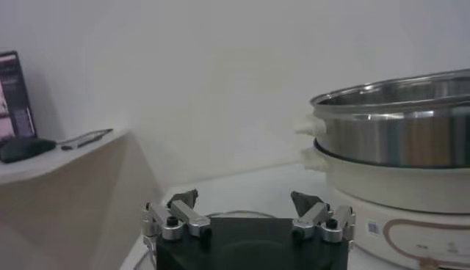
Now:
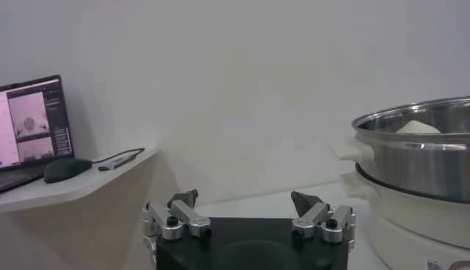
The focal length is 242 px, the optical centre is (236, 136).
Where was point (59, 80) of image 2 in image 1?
[16, 57]
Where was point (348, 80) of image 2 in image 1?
[315, 62]
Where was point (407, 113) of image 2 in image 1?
[362, 92]
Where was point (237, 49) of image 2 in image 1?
[207, 28]
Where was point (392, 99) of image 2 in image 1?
[356, 81]
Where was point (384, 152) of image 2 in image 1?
[336, 125]
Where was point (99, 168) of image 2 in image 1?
[62, 147]
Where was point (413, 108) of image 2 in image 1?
[367, 88]
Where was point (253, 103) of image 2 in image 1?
[224, 83]
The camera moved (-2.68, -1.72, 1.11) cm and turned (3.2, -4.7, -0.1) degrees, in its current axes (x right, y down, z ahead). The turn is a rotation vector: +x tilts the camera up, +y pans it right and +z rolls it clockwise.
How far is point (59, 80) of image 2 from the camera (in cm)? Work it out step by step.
In image 1: (16, 57)
Lens distortion: small
Without the rotation = (16, 57) rotated by (-3.2, 4.7, 0.1) degrees = (53, 76)
Disparity in x = 53 - 59 = -6 px, too small to triangulate
Estimated depth ≈ 69.3 cm
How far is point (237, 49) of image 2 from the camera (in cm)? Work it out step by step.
In image 1: (207, 28)
Lens distortion: small
Without the rotation = (207, 28) rotated by (-3.2, 4.7, 0.1) degrees = (228, 44)
Disparity in x = 228 - 237 = -9 px, too small to triangulate
Estimated depth ≈ 67.7 cm
